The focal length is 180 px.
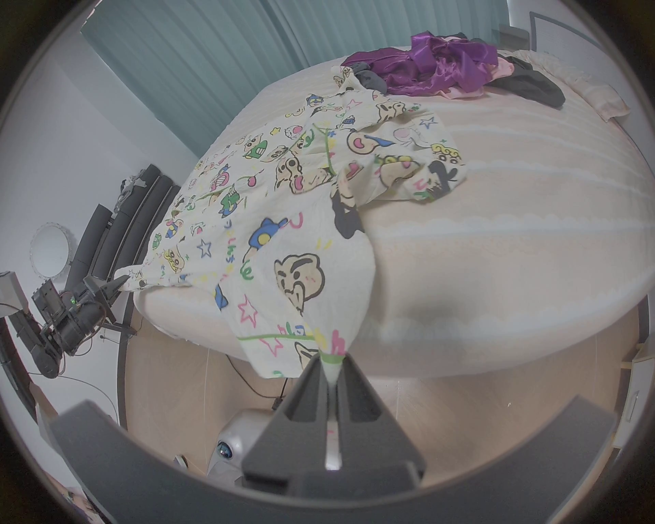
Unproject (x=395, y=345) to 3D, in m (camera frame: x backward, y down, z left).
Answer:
(-0.105, 0.055, -0.045)

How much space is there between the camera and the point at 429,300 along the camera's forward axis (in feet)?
0.35

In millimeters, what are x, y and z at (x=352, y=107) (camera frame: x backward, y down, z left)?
(-208, -228, -38)

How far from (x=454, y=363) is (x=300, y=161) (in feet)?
0.78

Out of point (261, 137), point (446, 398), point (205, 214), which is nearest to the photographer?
point (205, 214)

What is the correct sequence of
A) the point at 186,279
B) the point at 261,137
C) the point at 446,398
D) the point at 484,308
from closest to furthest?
the point at 484,308 → the point at 186,279 → the point at 261,137 → the point at 446,398

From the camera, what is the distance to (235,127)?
20.29 inches

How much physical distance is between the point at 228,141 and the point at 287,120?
11.67 inches

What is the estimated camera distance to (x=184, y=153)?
1.48 metres

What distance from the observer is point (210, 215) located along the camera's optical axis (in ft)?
0.80

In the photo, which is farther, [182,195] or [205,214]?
[182,195]

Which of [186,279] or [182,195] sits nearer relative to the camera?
[186,279]

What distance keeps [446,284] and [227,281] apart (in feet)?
0.59

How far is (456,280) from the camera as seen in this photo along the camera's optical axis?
105 mm

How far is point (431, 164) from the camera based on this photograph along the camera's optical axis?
120 millimetres

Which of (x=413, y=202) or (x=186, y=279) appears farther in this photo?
(x=186, y=279)

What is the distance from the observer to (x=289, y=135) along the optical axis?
265 millimetres

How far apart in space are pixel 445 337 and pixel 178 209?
49.2cm

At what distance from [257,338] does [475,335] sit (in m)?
0.16

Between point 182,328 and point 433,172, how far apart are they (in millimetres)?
347

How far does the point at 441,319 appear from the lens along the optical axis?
10.1cm

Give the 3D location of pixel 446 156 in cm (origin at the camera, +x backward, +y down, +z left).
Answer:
(-14.3, -10.8, -12.1)

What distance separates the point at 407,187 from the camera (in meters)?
0.13
